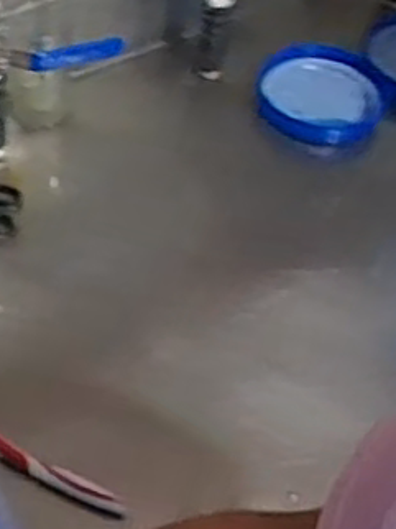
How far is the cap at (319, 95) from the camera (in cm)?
98.0
